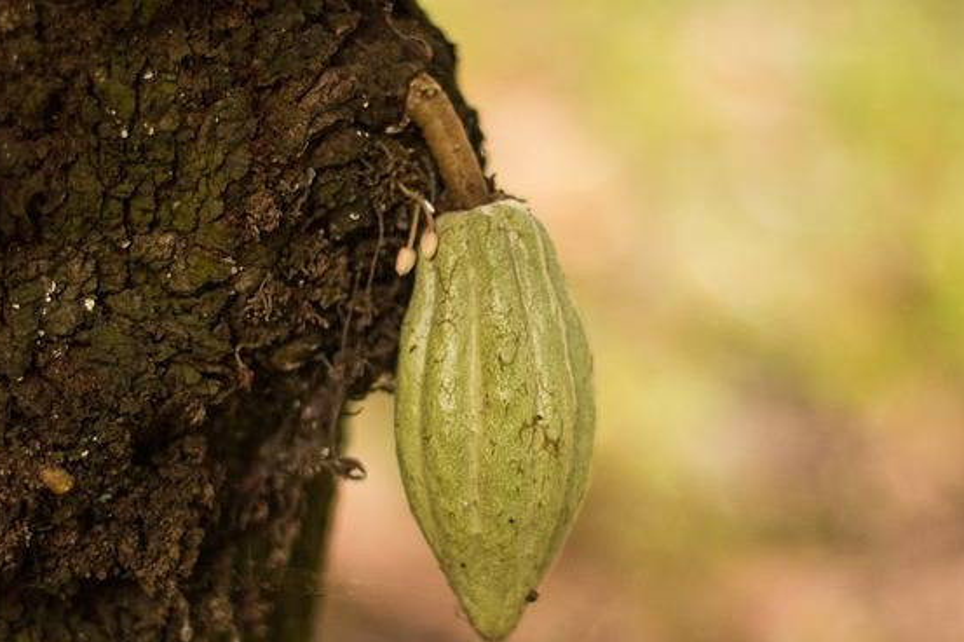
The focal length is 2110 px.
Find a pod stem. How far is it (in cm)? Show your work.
Pixel: (447, 142)
Edge pixels: (415, 75), (478, 204)
Span in pixels = √((478 − 415)² + (204 − 75)²) = 144 px
Real span ≈ 5.3 cm
Depth = focal length × real span ÷ span in pixels = 2110 × 5.3 ÷ 144 = 77.7 cm
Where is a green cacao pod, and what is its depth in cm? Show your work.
Pixel: (494, 407)
Edge pixels: (490, 204), (497, 641)
Span in pixels = √((497 − 490)² + (641 − 204)²) = 437 px
Real span ≈ 15.8 cm
Depth = focal length × real span ÷ span in pixels = 2110 × 15.8 ÷ 437 = 76.3 cm
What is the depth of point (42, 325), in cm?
71.7
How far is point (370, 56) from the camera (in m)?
0.757
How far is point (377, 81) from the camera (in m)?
0.755
